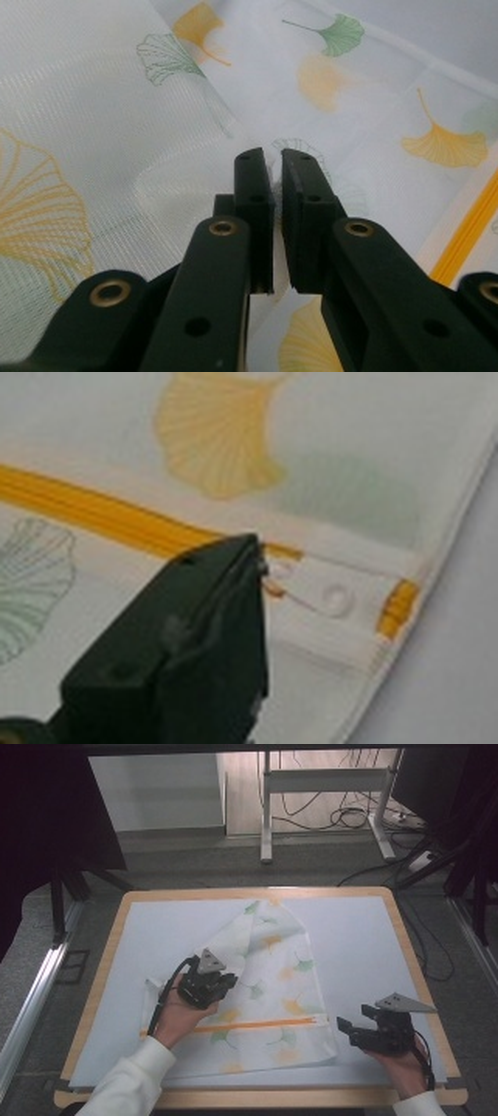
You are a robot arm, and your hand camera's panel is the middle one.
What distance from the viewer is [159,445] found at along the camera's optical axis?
212 millimetres

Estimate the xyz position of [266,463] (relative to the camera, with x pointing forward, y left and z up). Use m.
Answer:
(0.195, -0.005, 0.023)

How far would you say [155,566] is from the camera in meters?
0.19

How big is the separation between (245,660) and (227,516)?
0.10m

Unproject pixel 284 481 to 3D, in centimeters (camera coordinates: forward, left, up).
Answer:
(19.0, -0.9, 1.8)

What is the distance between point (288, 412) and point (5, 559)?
3.04 inches

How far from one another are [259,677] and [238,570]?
0.57 inches

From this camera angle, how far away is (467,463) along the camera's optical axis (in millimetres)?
174

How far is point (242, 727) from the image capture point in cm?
9.3

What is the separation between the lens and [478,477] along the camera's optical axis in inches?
6.71

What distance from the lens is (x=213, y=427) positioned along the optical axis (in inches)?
8.24

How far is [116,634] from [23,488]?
0.486 feet

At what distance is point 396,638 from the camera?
0.15 metres

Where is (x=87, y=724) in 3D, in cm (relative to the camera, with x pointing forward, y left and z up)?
(7.4, 1.3, -1.5)

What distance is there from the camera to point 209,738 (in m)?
0.08

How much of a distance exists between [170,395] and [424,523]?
88mm

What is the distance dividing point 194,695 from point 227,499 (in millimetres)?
116

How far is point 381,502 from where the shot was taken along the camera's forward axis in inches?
6.92
